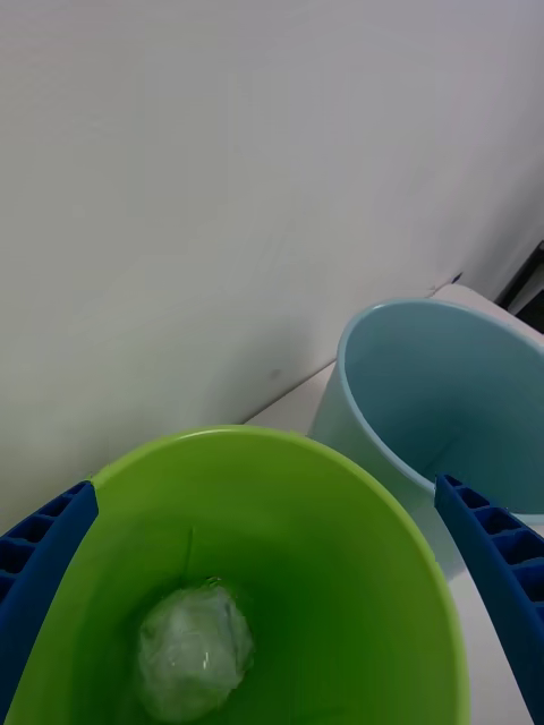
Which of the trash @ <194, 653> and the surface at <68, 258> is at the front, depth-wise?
the surface at <68, 258>

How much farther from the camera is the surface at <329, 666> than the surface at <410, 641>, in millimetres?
around 58 millimetres

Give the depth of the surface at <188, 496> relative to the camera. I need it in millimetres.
around 238 millimetres

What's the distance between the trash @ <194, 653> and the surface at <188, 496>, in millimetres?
around 128 millimetres

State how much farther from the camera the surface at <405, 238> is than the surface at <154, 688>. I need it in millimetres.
around 222 millimetres

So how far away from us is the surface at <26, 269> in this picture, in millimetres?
around 211 millimetres

